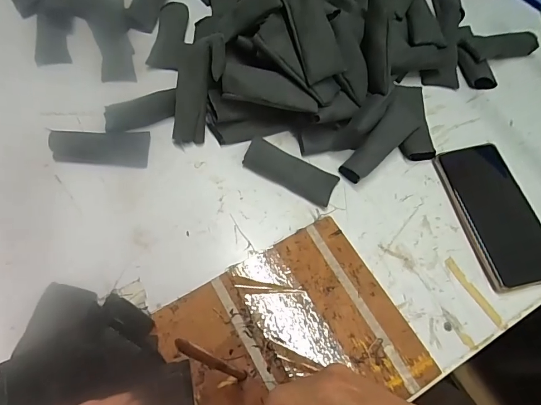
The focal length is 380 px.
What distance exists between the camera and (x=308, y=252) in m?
0.384

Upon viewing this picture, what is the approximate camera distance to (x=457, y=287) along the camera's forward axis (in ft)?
1.258

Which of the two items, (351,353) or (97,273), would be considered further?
(97,273)

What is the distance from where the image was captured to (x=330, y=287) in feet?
1.210

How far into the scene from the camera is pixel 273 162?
0.436 meters

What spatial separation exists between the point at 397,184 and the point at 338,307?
0.159 metres

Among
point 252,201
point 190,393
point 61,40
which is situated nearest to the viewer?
point 190,393

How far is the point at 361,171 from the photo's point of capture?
41.5cm

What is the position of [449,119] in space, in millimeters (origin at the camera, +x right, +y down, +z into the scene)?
(219, -102, 470)

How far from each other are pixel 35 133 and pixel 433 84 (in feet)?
1.611

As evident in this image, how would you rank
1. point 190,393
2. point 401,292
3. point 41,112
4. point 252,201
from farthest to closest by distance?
point 41,112 > point 252,201 > point 401,292 > point 190,393

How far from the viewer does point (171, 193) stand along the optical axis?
1.394 feet

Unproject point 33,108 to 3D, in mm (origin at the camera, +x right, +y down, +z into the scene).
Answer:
(-289, -114, 468)

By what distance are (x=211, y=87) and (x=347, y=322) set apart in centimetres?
28.3

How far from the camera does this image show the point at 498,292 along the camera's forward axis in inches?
14.86

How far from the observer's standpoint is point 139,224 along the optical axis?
16.11 inches

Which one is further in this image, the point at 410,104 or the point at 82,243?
the point at 410,104

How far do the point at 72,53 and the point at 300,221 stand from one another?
0.379 metres

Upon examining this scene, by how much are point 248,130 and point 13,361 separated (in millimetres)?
320

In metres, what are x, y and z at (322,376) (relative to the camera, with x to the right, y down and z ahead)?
(0.031, 0.105, 0.231)

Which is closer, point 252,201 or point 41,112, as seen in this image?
point 252,201

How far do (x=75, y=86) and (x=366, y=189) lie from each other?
15.08 inches

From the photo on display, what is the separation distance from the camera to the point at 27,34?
1.696 ft
